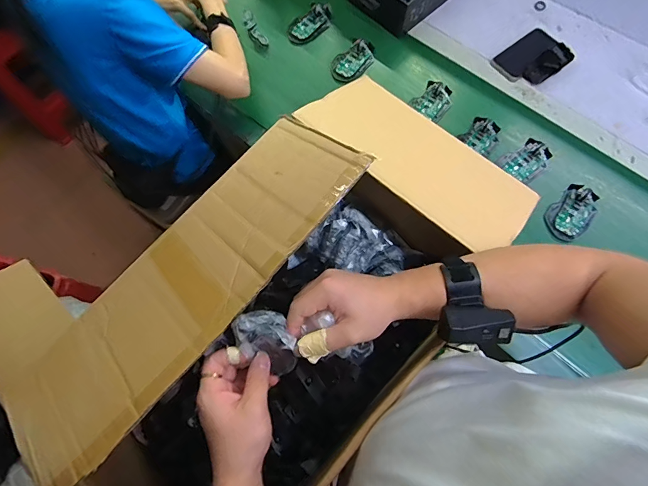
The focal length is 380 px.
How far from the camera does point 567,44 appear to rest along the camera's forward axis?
2.658 feet

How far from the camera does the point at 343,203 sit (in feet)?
1.943

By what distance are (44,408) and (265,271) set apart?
0.288m

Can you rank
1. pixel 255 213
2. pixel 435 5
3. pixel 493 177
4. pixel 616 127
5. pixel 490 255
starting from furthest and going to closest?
pixel 435 5 → pixel 616 127 → pixel 493 177 → pixel 255 213 → pixel 490 255

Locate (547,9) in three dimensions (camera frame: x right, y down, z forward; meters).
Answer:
(0.515, -0.538, 0.866)

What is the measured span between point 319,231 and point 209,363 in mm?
257

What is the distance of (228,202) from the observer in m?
0.480

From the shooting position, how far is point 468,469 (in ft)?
0.927

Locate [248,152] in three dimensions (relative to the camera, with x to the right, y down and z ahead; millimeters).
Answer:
(-102, -123, 511)

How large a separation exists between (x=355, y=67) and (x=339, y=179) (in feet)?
1.738

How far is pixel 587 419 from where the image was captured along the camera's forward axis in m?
0.241

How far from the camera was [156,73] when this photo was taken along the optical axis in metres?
0.712

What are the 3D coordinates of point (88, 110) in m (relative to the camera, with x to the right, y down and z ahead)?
(-0.493, -0.277, 0.787)

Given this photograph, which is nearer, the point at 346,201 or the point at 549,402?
the point at 549,402

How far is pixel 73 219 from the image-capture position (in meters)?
1.609

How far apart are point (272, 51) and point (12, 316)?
2.592 feet

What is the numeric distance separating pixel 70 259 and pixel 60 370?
4.385 ft

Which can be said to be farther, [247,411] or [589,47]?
[589,47]

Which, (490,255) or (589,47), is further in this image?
(589,47)

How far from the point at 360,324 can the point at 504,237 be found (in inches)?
9.49

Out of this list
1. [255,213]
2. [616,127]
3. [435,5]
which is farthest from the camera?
[435,5]

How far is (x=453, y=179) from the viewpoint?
1.681 feet

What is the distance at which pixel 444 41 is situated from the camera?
2.820 ft
